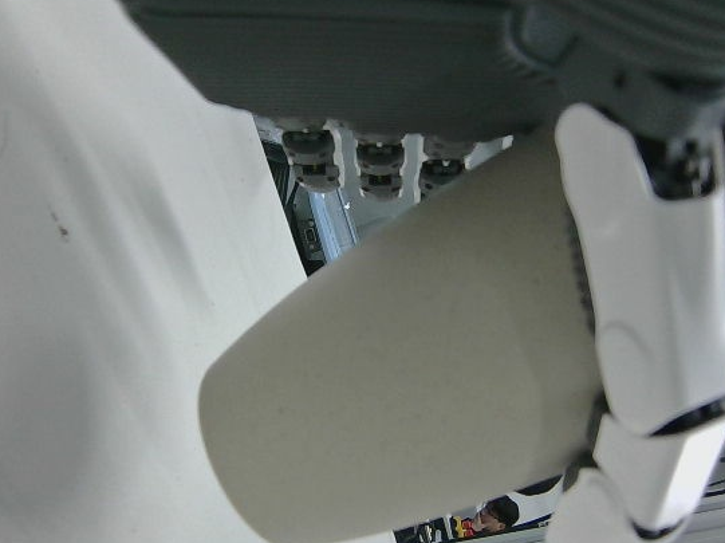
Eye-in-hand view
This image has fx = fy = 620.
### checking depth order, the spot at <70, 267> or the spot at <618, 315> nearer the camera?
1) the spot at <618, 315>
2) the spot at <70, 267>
1

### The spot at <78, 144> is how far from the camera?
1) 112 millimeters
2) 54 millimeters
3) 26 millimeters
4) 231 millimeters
4

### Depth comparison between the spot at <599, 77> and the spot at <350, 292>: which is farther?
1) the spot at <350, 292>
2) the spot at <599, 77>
1

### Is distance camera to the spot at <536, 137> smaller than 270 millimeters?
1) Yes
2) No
1

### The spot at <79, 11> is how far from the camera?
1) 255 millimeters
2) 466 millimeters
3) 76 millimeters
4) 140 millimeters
1

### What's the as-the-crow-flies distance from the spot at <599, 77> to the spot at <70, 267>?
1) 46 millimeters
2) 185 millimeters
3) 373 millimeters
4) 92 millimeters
2

